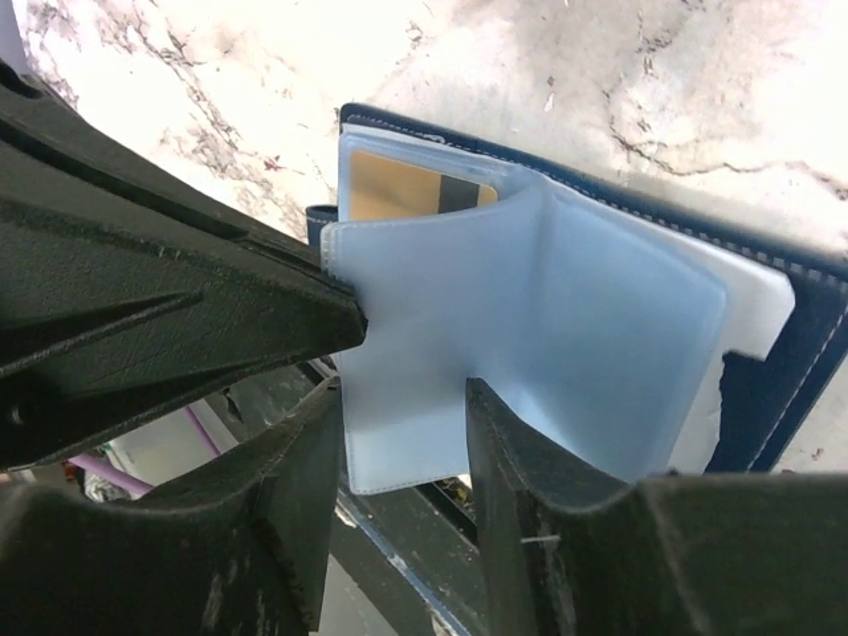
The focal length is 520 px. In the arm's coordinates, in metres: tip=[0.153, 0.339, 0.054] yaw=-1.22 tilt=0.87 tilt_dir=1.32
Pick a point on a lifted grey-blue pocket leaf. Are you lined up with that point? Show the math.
Lifted grey-blue pocket leaf: at (529, 318)
Where the gripper would land if lowered vertically: (407, 389)
Error right in the picture: about 0.021 m
Error up in the picture: about 0.020 m
Picture right, in the arm's axes = (cos(yaw), sin(yaw)) = (cos(-1.22), sin(-1.22)) = (0.344, -0.939)
Picture up, in the arm's axes = (-sin(yaw), cos(yaw)) = (0.939, 0.344)
Move = error right * picture right + error up * picture up = 0.021 * (0.344, -0.939) + 0.020 * (0.939, 0.344) = (0.026, -0.013) m
Target = tip + move = (0.153, 0.339) + (0.026, -0.013) = (0.179, 0.326) m
Distance to move = sqrt(0.026^2 + (-0.013)^2) = 0.029 m
Lined up (within 0.02 m)? 0.029 >= 0.02, so no
